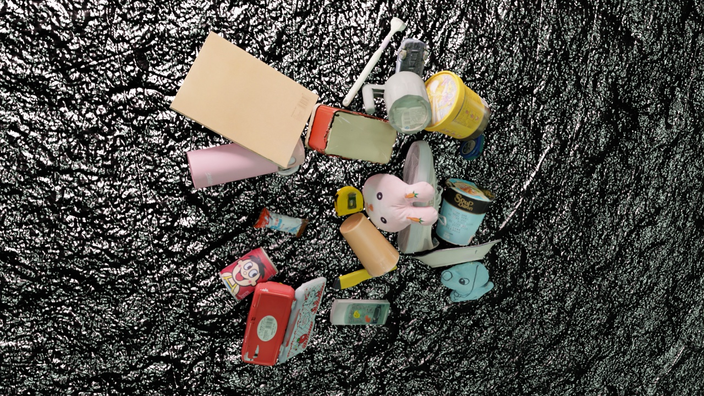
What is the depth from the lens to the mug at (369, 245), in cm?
103.5
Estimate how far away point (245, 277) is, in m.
0.92
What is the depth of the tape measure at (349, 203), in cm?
101.2
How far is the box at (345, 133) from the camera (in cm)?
92.5
